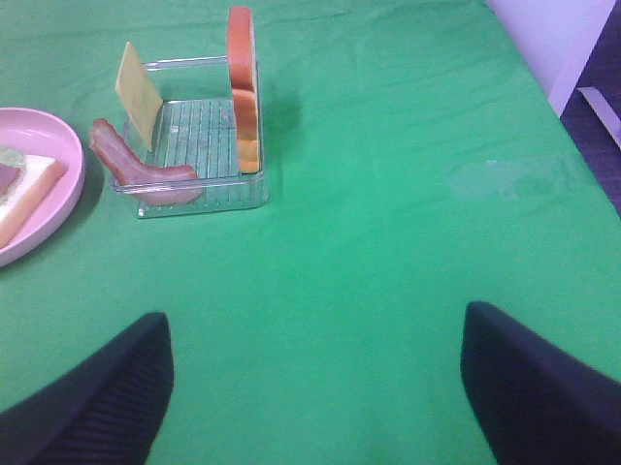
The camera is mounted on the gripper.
Query: Looking at the gripper, is the green cloth at (432, 188) off to its left or its right?
Result: right
Query: So how far away from us is the green cloth at (432, 188) in this picture?
Result: 47.1 centimeters
